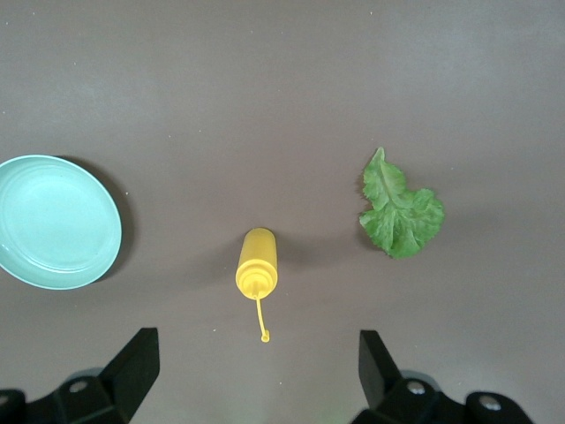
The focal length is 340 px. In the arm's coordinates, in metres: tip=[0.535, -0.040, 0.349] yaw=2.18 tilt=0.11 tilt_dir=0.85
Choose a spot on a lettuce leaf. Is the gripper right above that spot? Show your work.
Lettuce leaf: at (401, 213)
Where the gripper would land: (268, 200)
Offset right in the image ≈ 0.197 m
Offset up in the image ≈ -0.019 m
Image right, in the arm's axes = (cos(yaw), sin(yaw)) = (cos(2.18), sin(2.18)) = (-0.572, 0.820)
Image up, in the arm's axes = (-sin(yaw), cos(yaw)) = (-0.820, -0.572)
Move = offset right × image right + offset up × image up = 0.197 × (-0.572, 0.820) + (-0.019) × (-0.820, -0.572) = (-0.097, 0.172) m
New position = tip + move = (0.535, -0.040) + (-0.097, 0.172) = (0.438, 0.132) m
Length of the move = √((-0.097)² + 0.172²) = 0.197 m
Lined up (within 0.02 m)? 0.197 ≥ 0.02, so no
